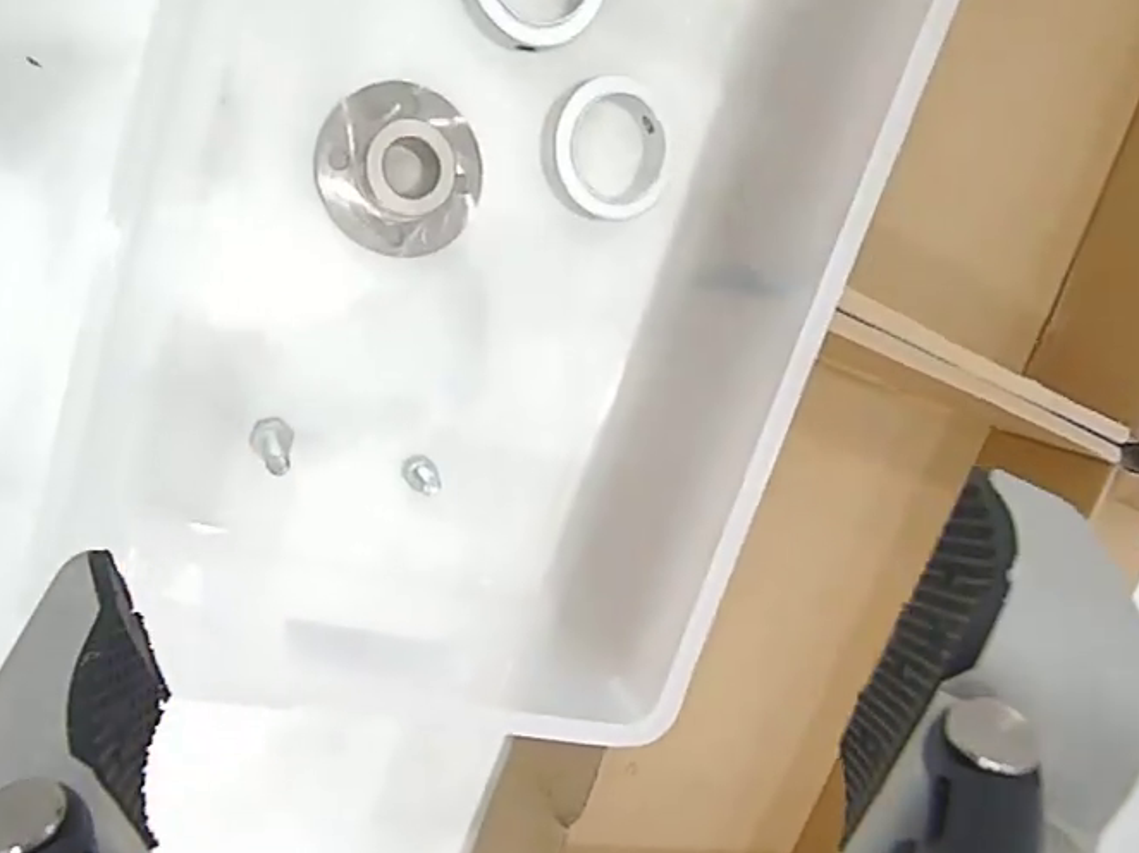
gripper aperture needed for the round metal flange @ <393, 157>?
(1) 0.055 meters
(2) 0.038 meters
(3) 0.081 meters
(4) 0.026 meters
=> (1) 0.055 meters
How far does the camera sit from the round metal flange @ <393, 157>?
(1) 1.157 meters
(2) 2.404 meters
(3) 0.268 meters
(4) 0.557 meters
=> (3) 0.268 meters
